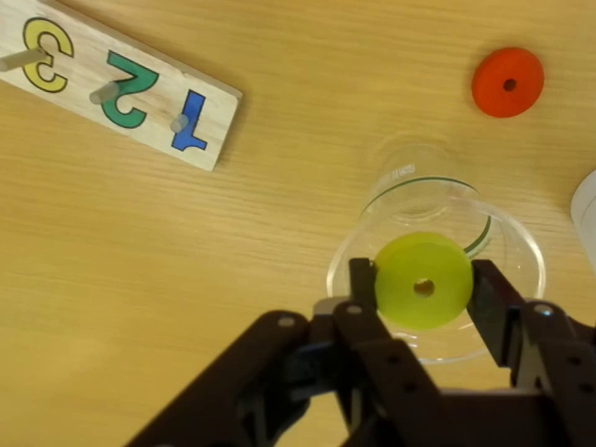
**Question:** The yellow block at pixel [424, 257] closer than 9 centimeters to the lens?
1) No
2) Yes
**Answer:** 1

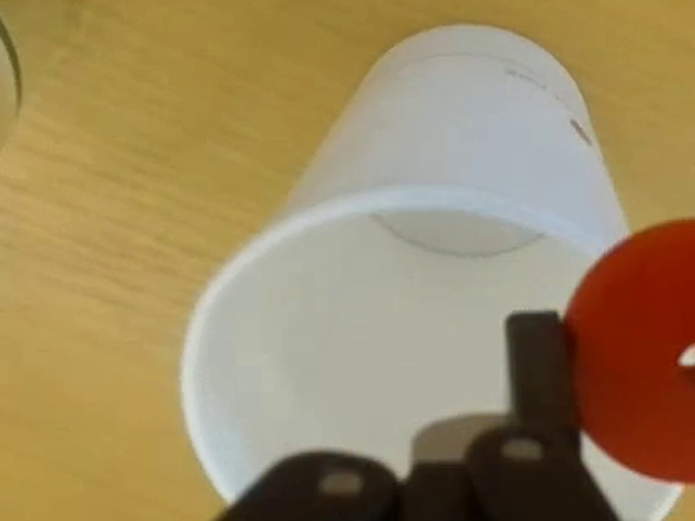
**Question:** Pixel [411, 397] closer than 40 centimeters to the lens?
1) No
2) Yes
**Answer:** 2

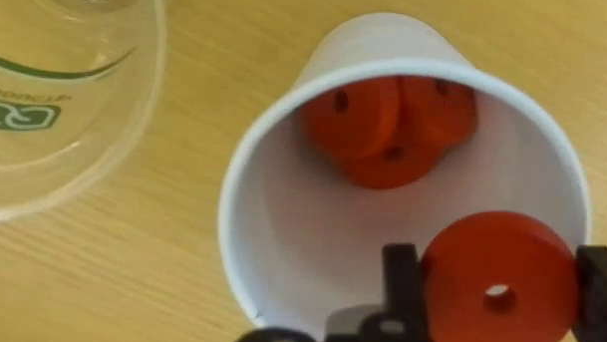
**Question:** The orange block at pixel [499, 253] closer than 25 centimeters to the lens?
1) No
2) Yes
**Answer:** 2

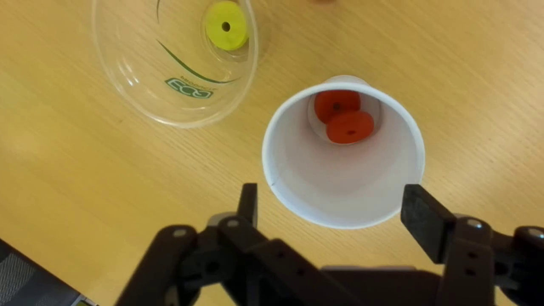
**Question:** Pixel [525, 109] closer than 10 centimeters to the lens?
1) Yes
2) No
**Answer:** 2

